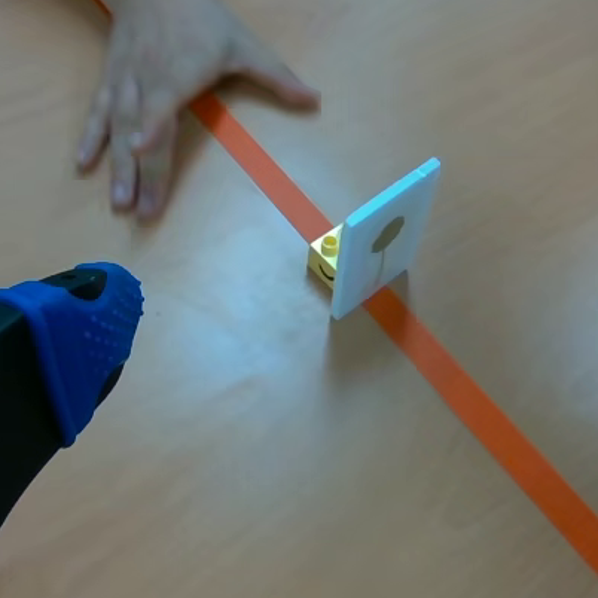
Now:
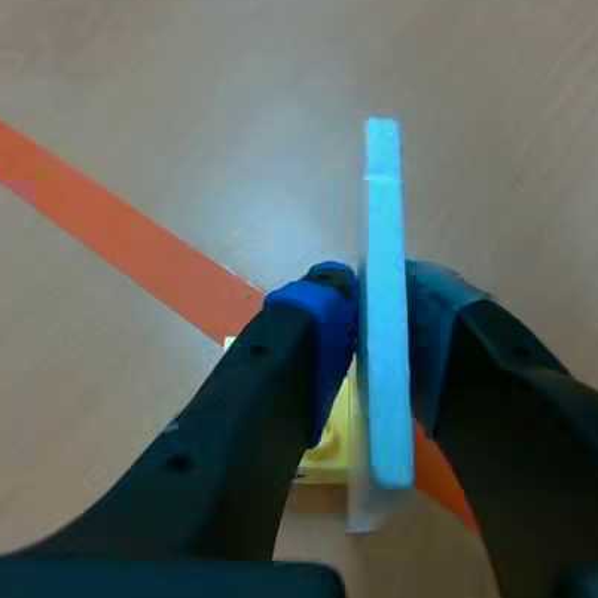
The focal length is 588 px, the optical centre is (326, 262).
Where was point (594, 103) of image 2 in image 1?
[505, 169]
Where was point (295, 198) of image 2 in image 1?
[341, 163]
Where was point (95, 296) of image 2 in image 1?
[227, 174]
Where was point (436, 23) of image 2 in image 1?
[442, 101]
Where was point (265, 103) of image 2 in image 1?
[339, 110]
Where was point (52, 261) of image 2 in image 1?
[207, 150]
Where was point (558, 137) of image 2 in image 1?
[481, 179]
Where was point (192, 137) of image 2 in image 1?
[295, 114]
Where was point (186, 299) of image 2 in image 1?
[274, 191]
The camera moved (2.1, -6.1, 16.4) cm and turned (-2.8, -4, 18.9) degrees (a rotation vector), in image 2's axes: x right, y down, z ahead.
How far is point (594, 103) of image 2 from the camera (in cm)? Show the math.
Match in image 1: (505, 169)
Lens distortion: small
Corrected for the turn = (505, 169) rotated by (2.8, 4, -18.9) degrees = (506, 76)
Shift in x = 506 - 594 = -88 px
Pixels from centre = 506 - 326 = 180 px
Depth = (focal length * move right - pixels from centre * move ahead) / shift = (588 * 2.1 - 180 * 16.4) / (-88) = (1234.8 - 2952) / (-88) = -1717.2 / (-88) = 19.5 cm
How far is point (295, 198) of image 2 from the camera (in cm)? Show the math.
Match in image 1: (341, 163)
Lens distortion: small
Corrected for the turn = (341, 163) rotated by (2.8, 4, -18.9) degrees = (344, 127)
Shift in y = 127 - 198 = -71 px
Pixels from centre = 127 - 262 = -135 px
Depth = (focal length * move down - pixels from centre * move ahead) / shift = (588 * (-6.1) - (-135) * 16.4) / (-71) = (-3586.8 - (-2214)) / (-71) = -1372.8 / (-71) = 19.3 cm
